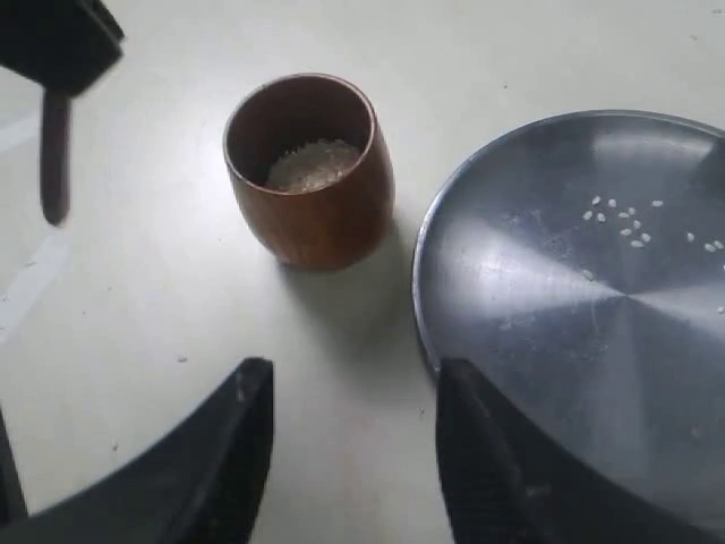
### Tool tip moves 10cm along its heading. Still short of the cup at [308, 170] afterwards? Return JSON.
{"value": true}

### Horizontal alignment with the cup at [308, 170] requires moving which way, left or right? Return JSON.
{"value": "left"}

